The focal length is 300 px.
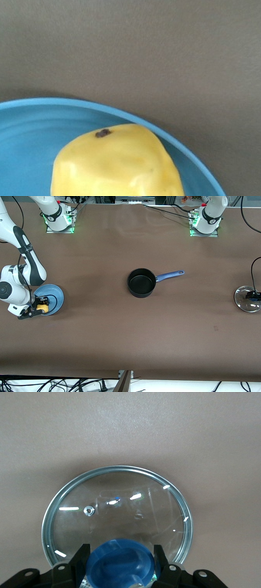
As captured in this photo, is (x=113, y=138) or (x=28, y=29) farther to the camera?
(x=28, y=29)

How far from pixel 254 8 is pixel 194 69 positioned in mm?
44

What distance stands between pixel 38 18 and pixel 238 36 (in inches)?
4.17

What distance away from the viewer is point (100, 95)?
0.543ft

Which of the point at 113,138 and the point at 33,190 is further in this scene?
the point at 33,190

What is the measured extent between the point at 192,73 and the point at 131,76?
0.110 feet

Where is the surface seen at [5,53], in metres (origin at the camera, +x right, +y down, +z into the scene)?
(-0.066, -0.023, 0.163)

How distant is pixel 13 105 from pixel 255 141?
132mm

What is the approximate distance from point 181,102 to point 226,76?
28 millimetres

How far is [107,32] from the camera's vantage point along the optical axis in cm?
16.1

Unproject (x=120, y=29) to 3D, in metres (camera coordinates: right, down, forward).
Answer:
(-0.005, -0.036, 0.161)

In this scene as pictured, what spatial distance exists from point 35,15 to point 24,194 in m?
0.099

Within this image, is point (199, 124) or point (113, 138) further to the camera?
point (199, 124)

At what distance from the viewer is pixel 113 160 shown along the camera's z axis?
4.75 inches

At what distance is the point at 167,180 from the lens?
123 millimetres

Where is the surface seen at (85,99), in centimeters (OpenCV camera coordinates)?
(-2.4, 0.1, 16.6)

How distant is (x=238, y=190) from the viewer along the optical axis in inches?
6.78

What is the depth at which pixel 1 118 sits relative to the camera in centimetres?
15.3

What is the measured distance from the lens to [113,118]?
6.09 inches

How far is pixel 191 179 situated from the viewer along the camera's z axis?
0.162m

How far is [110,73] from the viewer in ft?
0.537
